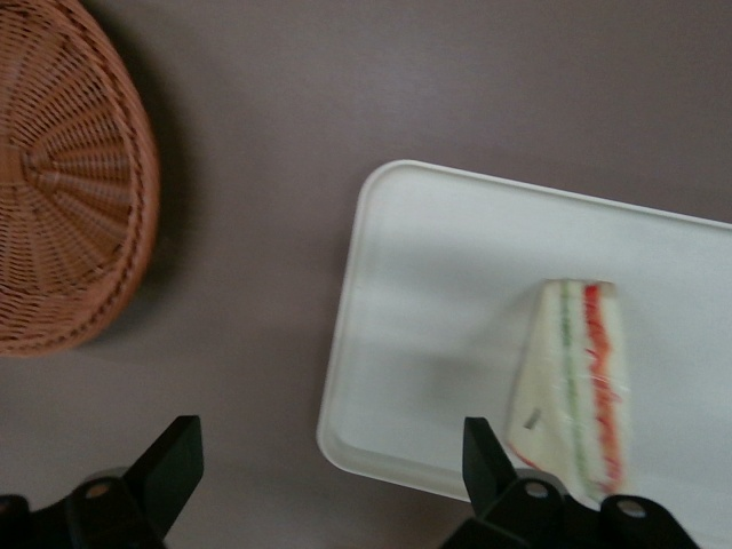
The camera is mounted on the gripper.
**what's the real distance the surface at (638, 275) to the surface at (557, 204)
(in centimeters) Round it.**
8 cm.

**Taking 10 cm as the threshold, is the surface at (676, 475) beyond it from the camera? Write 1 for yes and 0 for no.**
1

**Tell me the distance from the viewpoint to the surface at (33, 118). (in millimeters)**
335 mm.

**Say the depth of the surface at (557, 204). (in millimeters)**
315 mm.

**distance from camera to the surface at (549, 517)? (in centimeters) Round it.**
9 cm.

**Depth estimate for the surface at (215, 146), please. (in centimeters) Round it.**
34 cm.

